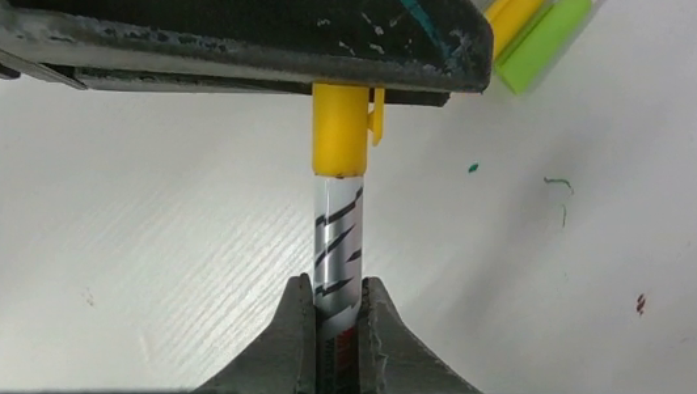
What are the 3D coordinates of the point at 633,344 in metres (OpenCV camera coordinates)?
(0.096, 0.050, 0.187)

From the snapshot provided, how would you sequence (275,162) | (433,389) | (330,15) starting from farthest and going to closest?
(275,162), (330,15), (433,389)

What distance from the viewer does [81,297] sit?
0.772ft

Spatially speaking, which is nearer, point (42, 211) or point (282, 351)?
point (282, 351)

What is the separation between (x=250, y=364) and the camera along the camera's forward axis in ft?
0.285

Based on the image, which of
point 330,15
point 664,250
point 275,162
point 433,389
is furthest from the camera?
point 275,162

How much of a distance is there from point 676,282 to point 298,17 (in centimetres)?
16.1

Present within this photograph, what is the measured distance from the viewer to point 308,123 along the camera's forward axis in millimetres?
226

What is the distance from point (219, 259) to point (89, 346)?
0.067 m

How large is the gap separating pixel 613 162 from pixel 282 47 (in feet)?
0.483

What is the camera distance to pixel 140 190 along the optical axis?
0.779ft

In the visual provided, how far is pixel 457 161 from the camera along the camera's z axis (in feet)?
0.690

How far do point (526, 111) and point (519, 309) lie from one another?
0.071 metres

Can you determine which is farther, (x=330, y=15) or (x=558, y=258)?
(x=558, y=258)

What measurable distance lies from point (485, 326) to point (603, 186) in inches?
2.52

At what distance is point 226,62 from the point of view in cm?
9.1

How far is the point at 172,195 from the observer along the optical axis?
9.21 inches

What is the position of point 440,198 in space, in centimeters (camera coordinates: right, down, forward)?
(3.4, 0.1, 20.9)

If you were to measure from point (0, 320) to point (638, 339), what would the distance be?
255 mm

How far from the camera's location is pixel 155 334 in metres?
0.225

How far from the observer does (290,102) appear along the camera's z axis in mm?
229

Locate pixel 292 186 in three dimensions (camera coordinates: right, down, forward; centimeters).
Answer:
(-2.2, -0.4, 22.3)

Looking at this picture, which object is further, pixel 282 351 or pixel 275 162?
pixel 275 162
